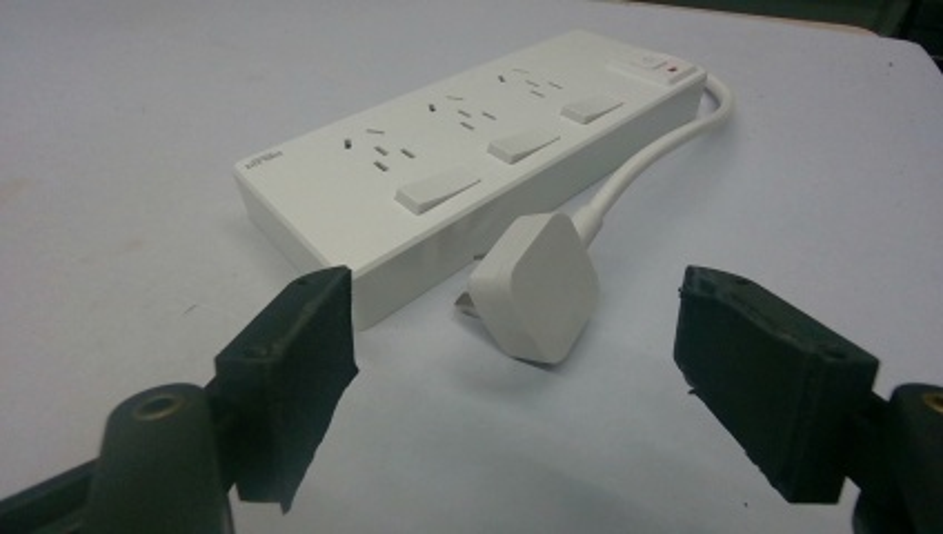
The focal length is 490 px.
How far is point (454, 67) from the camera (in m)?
0.31
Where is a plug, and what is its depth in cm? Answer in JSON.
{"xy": [532, 294], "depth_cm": 13.3}
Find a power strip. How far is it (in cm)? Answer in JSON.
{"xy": [388, 194], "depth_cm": 17.2}
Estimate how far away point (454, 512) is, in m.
0.12
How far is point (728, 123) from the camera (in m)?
0.25
